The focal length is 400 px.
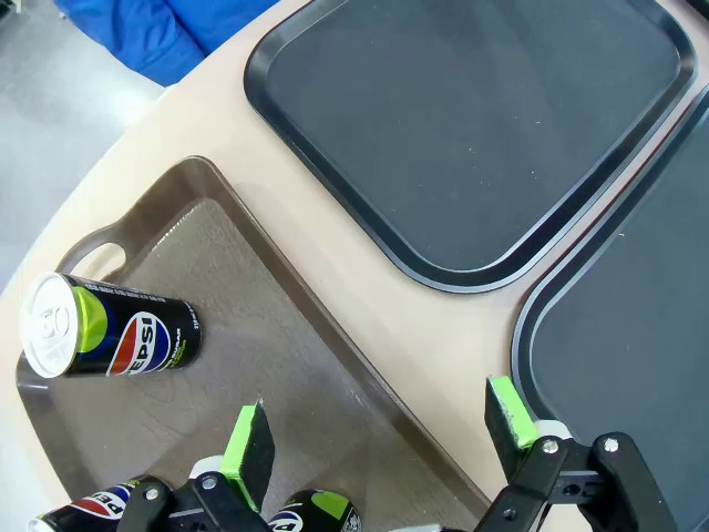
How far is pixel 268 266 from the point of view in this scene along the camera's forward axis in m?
0.26

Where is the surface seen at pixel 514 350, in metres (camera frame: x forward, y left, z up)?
(0.224, -0.096, -0.048)

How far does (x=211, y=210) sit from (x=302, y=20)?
170mm

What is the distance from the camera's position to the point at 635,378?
0.687ft

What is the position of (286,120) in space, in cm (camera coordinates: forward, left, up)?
(27.2, 4.9, 10.8)

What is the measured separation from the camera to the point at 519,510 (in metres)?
0.07

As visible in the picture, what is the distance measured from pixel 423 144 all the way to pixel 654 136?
0.583 feet

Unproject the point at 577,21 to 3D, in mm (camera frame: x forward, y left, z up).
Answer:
(245, -181, 202)

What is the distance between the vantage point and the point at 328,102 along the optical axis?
0.882ft

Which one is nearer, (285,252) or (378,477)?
(378,477)

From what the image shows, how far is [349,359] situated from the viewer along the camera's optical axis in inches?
9.41

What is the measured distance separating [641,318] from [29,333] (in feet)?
1.16

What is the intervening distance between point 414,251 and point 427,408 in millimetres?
97

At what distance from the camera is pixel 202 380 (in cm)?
25.5

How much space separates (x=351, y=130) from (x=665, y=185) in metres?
0.23

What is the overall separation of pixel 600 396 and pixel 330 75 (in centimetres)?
28.8

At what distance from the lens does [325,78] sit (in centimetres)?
27.2

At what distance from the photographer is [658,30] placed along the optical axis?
23.1 cm

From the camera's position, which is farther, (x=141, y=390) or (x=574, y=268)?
(x=141, y=390)

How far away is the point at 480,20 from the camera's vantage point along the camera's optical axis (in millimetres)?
259

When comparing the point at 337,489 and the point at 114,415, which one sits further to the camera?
the point at 114,415
